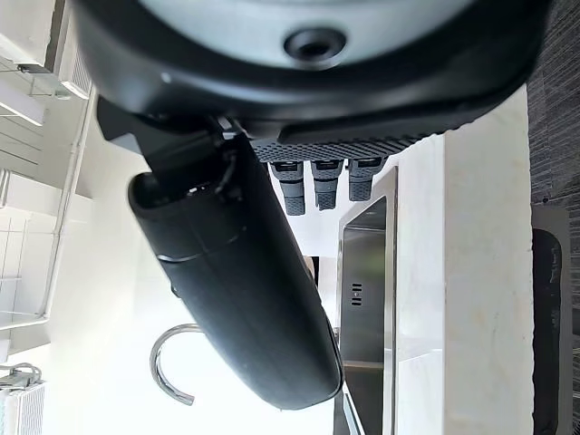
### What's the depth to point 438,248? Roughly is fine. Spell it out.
One hundred eighty millimetres.

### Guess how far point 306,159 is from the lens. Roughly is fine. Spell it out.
Ninety millimetres.

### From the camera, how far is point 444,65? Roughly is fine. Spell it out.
Forty-six millimetres.

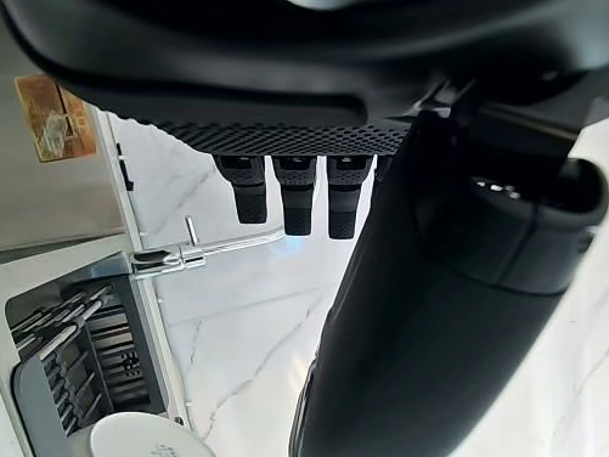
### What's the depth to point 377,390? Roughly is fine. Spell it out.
Seventy-seven millimetres.

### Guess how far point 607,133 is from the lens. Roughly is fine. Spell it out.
Seven hundred fifty-two millimetres.

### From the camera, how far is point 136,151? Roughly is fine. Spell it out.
Six hundred thirty-three millimetres.

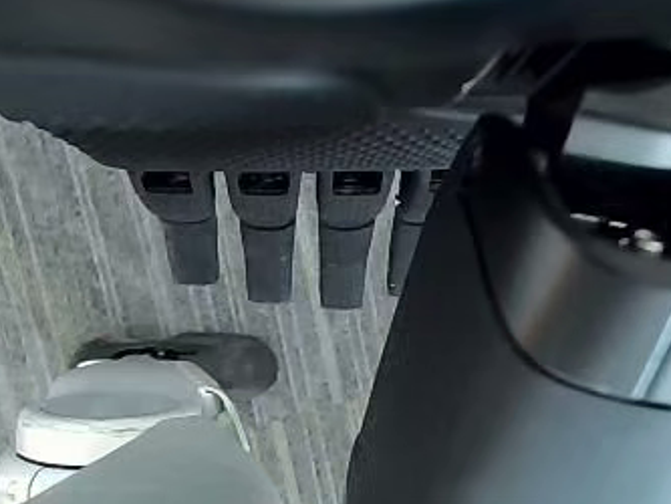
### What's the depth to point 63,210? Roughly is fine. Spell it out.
Five hundred thirty-six millimetres.

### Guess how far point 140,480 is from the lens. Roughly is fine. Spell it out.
One hundred forty-nine millimetres.

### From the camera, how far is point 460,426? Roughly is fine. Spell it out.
Sixty-eight millimetres.

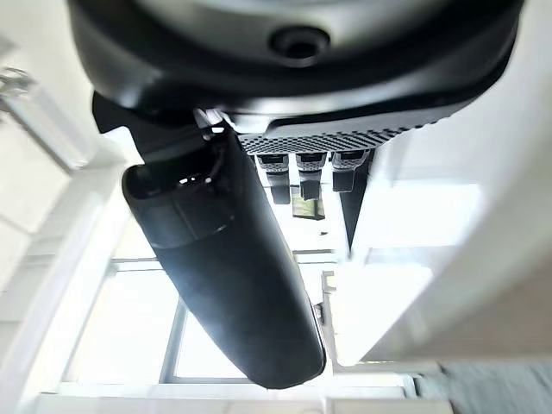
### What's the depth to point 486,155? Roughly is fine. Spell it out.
One hundred forty-one millimetres.

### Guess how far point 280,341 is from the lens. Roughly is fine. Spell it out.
Eighty-four millimetres.

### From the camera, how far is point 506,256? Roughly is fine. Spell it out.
One hundred twenty-seven millimetres.

